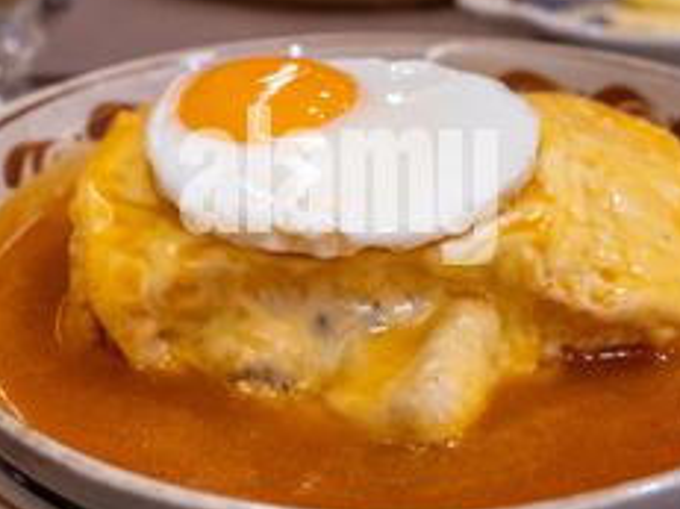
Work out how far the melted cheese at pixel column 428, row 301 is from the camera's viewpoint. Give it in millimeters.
I'd say 432mm.
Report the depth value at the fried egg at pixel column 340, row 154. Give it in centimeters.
The depth is 43.4cm.
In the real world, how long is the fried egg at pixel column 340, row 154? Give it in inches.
3.3in end to end.
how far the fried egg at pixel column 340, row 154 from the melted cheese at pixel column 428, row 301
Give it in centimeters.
roughly 3.7cm
